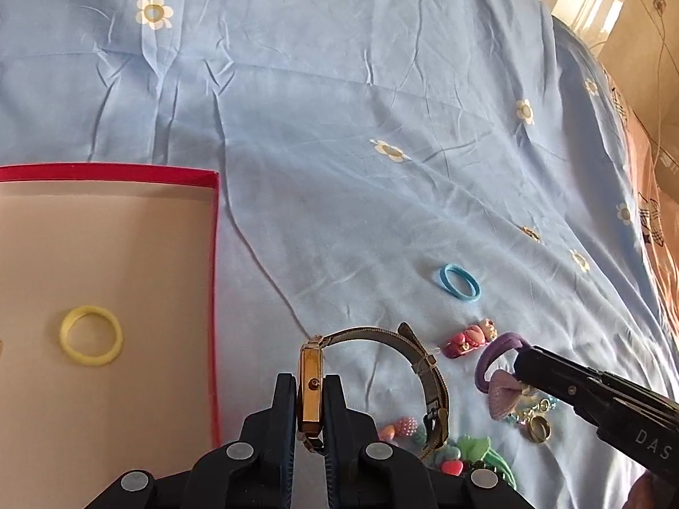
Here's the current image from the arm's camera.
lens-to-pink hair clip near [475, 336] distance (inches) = 9.2
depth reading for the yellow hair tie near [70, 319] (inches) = 6.3
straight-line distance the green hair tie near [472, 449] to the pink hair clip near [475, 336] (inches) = 3.6
